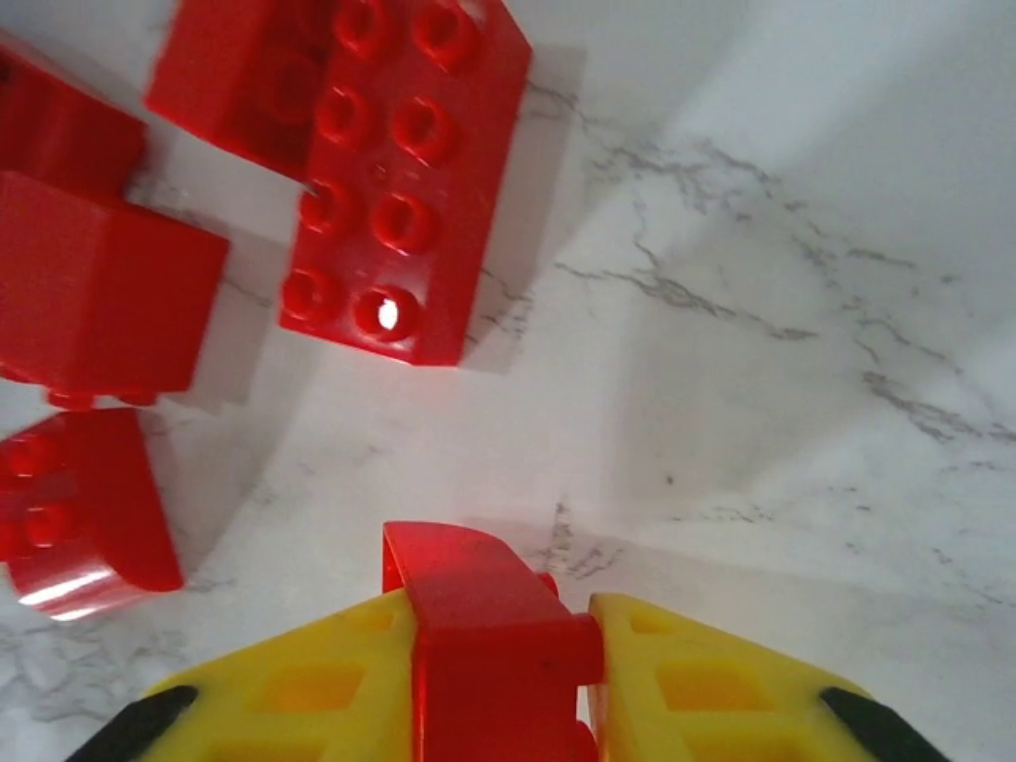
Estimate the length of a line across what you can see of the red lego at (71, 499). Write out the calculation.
Actual size ≈ 4.7 cm
Edge pixels: (49, 420), (102, 610)
Apparent size = sqrt((102 - 49)^2 + (610 - 420)^2) = 197 px
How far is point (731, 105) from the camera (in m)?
0.108
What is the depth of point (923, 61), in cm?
9.9
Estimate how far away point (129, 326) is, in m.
0.129
